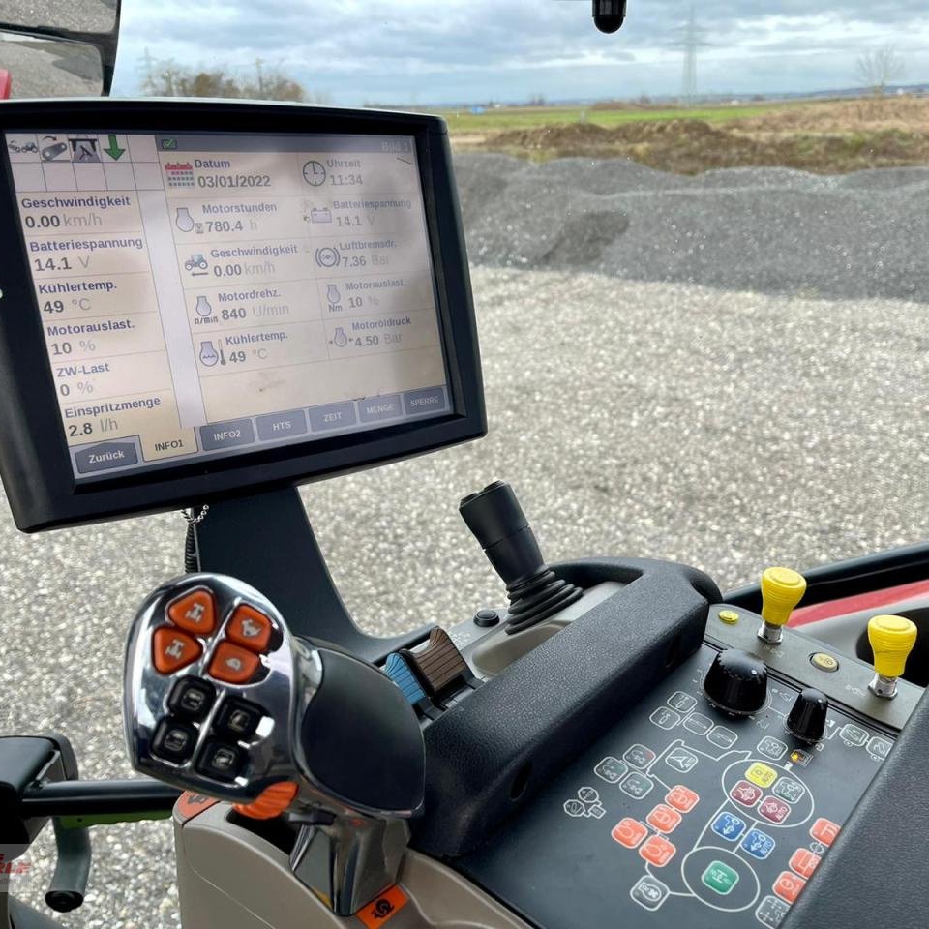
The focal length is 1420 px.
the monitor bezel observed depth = 27.6 inches
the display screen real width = 8.6 inches
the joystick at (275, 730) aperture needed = 3.1 inches
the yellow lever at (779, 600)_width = 0.9 inches
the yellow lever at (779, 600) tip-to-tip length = 1.8 inches
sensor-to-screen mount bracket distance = 34.0 inches
